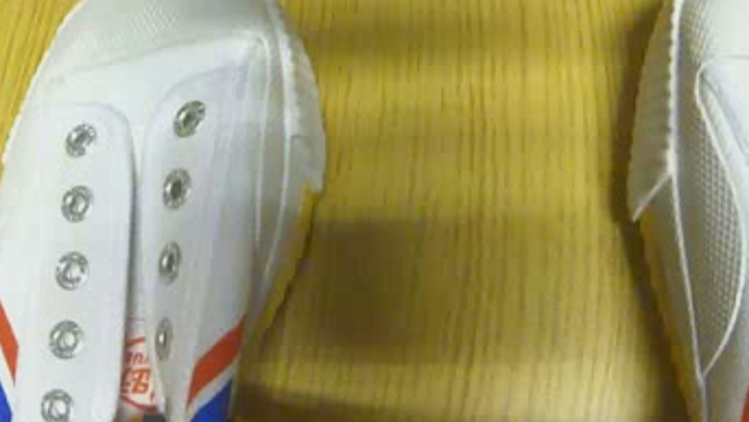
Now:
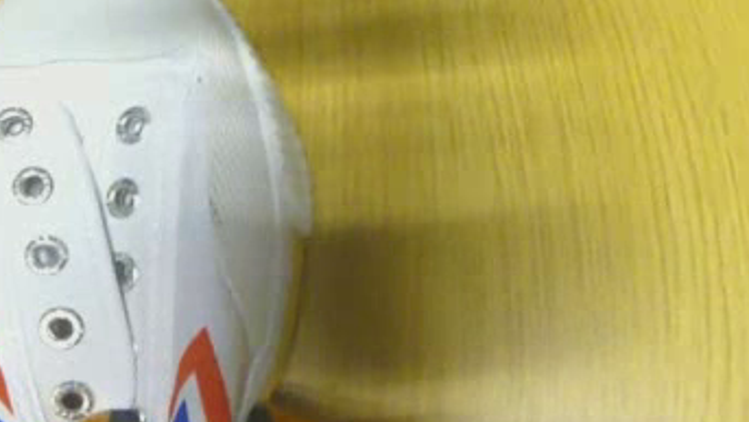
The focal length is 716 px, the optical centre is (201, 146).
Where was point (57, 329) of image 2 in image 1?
out of view
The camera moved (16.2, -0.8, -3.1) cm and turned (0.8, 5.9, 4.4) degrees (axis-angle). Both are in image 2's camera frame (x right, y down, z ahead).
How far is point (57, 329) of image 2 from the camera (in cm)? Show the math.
Same point in image 1: out of view, so can't triangulate
Depth ≈ 14.0 cm
